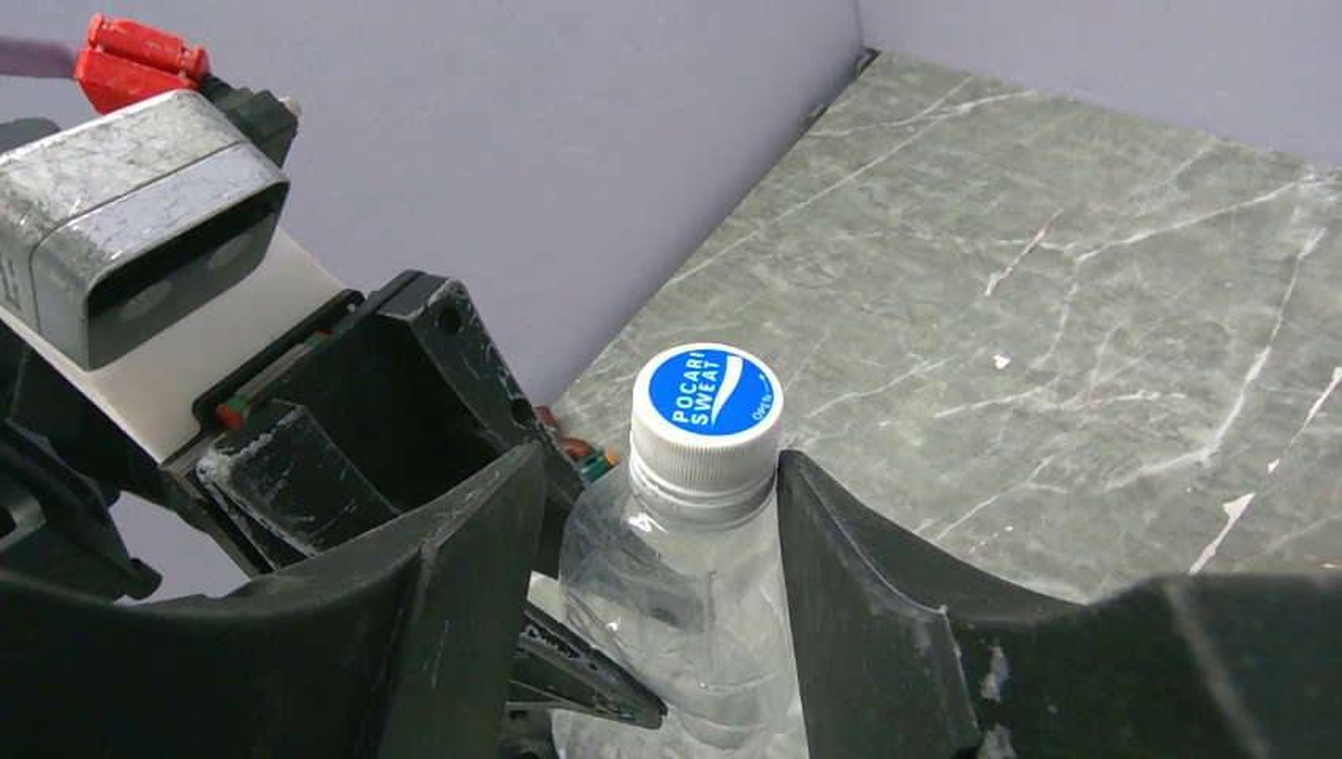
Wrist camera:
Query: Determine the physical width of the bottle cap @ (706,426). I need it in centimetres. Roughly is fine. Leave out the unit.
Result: 3
